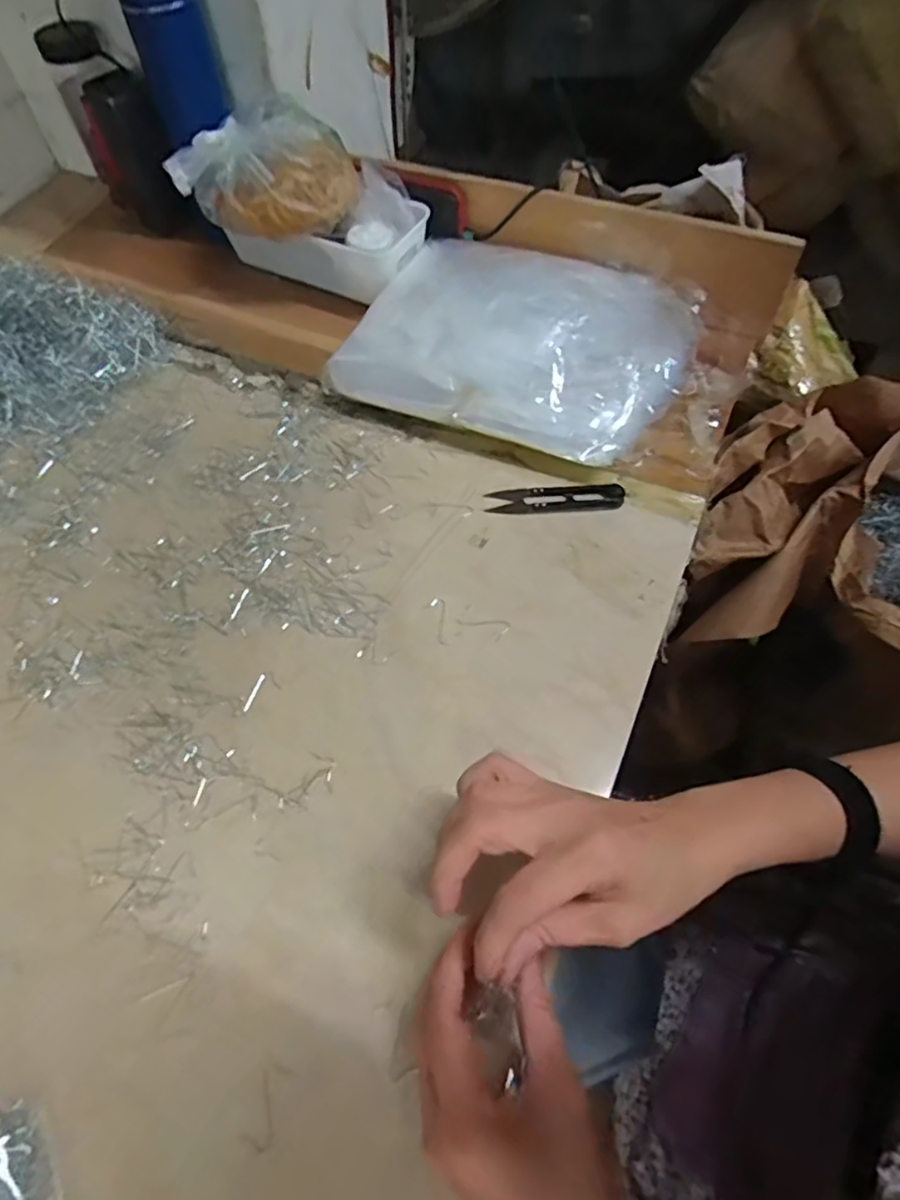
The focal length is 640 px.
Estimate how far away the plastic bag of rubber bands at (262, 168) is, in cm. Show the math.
Edge pixels: (165, 168), (355, 168)
Physical span: about 16.8 cm
Span in the image = 355 - 165 = 190 px
Distance = focal length * physical span / span in the image = 640 * 16.8 / 190 = 56.6 cm
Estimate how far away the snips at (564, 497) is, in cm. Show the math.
Edge pixels: (486, 499), (625, 493)
Physical span: about 10.7 cm
Span in the image = sqrt((625 - 486)^2 + (499 - 493)^2) = 139 px
Distance = focal length * physical span / span in the image = 640 * 10.7 / 139 = 49.3 cm
